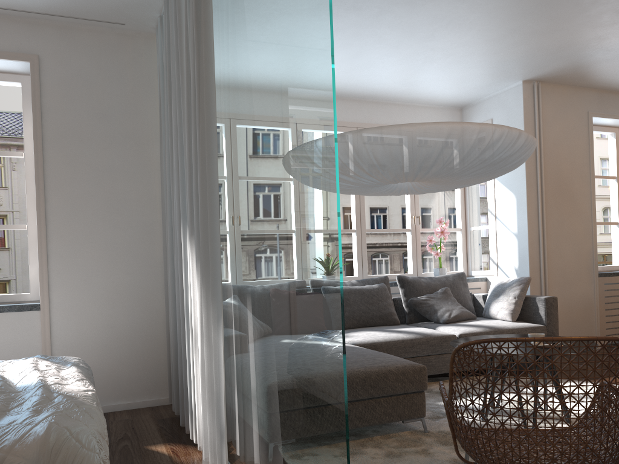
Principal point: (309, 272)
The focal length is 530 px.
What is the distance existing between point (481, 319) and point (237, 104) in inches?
140

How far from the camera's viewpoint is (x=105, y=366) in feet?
12.7

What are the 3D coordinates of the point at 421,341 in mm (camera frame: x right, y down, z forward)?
(884, 548, 4214)

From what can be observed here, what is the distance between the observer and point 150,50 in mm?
4011

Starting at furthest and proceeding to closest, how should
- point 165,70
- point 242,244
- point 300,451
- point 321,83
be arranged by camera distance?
point 165,70 → point 242,244 → point 300,451 → point 321,83

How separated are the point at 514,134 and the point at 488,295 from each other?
277cm

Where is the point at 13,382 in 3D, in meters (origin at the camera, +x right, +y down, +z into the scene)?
(-1.30, 0.48, 2.34)

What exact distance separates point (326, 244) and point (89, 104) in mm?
3078

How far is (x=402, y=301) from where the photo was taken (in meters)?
5.27

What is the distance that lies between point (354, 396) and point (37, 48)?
3203 mm

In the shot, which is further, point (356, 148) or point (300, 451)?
point (356, 148)

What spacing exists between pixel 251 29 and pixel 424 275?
4.35 m

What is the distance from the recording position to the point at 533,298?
4.84 meters

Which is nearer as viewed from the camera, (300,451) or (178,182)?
(300,451)

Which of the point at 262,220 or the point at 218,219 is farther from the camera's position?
the point at 218,219

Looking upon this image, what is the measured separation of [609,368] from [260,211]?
135cm

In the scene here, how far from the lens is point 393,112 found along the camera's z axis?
5.90m

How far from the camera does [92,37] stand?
3857 millimetres

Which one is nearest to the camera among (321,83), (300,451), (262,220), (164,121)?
(321,83)

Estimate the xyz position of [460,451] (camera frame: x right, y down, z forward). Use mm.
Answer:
(778, 924, 2759)

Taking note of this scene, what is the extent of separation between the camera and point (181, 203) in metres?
3.01

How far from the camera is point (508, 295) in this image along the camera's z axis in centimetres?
493

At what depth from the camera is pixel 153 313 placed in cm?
400
